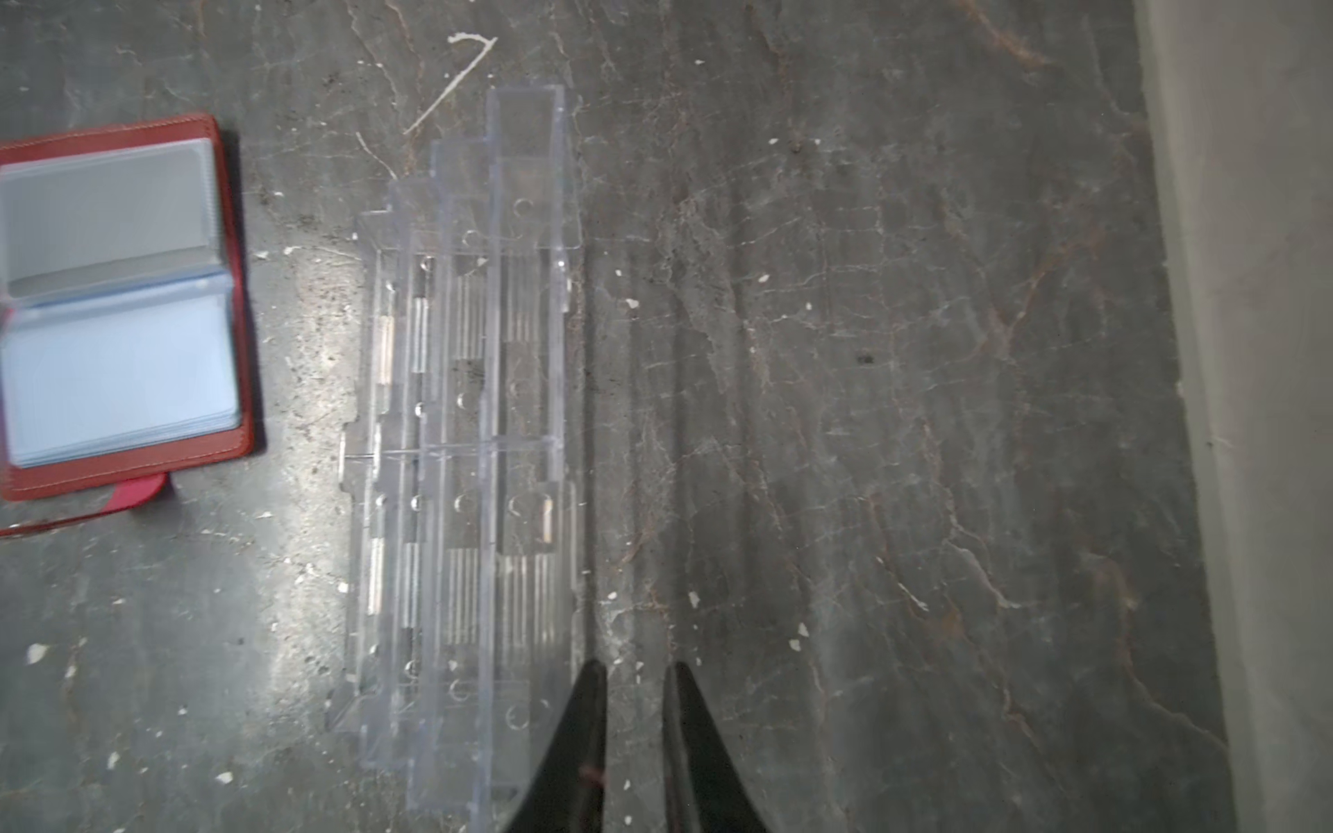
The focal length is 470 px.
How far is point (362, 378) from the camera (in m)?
0.226
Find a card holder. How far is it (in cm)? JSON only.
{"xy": [231, 303], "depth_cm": 22.2}
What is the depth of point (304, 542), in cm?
21.6
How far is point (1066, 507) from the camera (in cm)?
23.6
